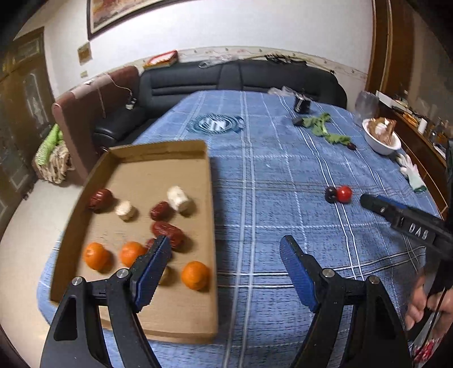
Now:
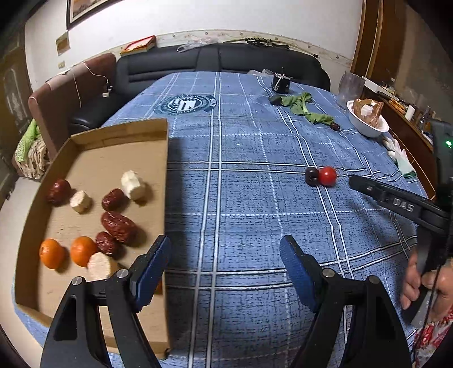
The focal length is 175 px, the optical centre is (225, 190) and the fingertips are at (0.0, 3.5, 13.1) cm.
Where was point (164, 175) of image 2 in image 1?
[206, 192]
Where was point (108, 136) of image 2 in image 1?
[147, 152]
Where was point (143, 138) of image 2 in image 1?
[181, 156]
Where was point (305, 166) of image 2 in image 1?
[325, 185]
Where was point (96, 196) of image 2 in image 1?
[141, 207]
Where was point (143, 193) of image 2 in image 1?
[188, 206]
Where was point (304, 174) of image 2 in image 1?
[324, 193]
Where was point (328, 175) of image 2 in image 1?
[344, 194]
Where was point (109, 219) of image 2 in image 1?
[161, 228]
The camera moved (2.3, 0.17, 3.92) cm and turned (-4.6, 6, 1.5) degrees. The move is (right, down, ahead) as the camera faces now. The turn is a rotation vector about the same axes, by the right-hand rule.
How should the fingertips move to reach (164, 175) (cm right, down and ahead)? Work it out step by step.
Same point in image 1: (206, 192)
Lens distortion: too large to triangulate
Depth ≈ 17.9 cm
Right of the camera ≈ -6.6 cm
Down from the camera ≈ -1.6 cm
From the fingertips = (right, down, depth) − fingertips = (-6.6, -1.6, 17.9) − (0.0, 3.5, 13.1) = (-6.6, -5.1, 4.8) cm
If I closed now, would that point be between the fingertips? no
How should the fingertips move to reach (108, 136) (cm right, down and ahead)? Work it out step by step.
Same point in image 1: (147, 152)
Lens distortion: too large to triangulate
Depth ≈ 24.4 cm
Right of the camera ≈ -20.6 cm
Down from the camera ≈ -9.5 cm
From the fingertips = (right, down, depth) − fingertips = (-20.6, -9.5, 24.4) − (0.0, 3.5, 13.1) = (-20.6, -13.0, 11.3) cm
If I closed now, would that point be between the fingertips? no
